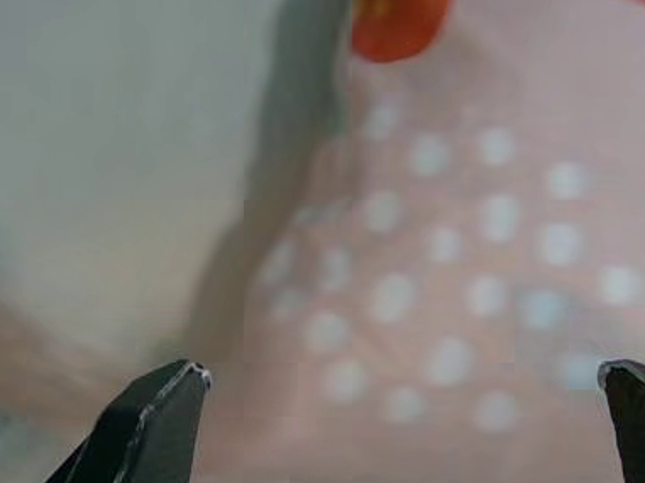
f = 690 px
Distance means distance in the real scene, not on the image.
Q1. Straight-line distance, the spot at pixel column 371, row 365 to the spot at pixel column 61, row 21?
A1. Just about 281 mm.

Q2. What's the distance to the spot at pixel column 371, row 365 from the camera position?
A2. 233 mm from the camera.

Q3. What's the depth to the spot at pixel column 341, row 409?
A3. Estimated at 240 mm.

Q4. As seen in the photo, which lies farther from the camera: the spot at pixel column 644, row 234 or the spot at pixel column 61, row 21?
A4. The more distant is the spot at pixel column 61, row 21.

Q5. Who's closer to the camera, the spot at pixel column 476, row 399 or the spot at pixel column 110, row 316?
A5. That's the spot at pixel column 476, row 399.

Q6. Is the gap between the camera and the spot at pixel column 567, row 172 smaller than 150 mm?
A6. no

